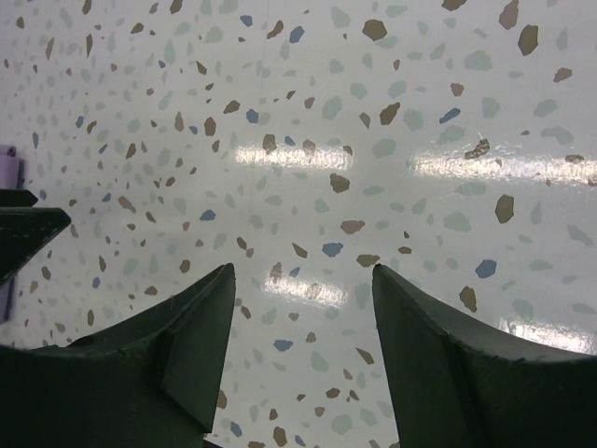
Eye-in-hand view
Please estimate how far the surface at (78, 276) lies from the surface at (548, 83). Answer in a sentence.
In the real scene, the surface at (78, 276) and the surface at (548, 83) are separated by 0.518 metres, point to point.

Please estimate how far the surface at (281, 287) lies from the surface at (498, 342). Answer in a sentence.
In the real scene, the surface at (281, 287) and the surface at (498, 342) are separated by 0.276 metres, point to point.

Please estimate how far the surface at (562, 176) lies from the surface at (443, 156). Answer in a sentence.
In the real scene, the surface at (562, 176) and the surface at (443, 156) are separated by 0.080 metres, point to point.

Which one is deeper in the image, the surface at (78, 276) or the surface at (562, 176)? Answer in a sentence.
Out of the surface at (562, 176) and the surface at (78, 276), the one further from the camera is the surface at (78, 276).

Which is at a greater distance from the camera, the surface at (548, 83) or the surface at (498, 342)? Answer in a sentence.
Of the surface at (548, 83) and the surface at (498, 342), the camera is farther from the surface at (548, 83).

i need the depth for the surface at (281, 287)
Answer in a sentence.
The picture puts the surface at (281, 287) at a depth of 0.339 metres.

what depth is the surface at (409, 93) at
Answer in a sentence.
The estimated depth of the surface at (409, 93) from the camera is 0.288 metres.

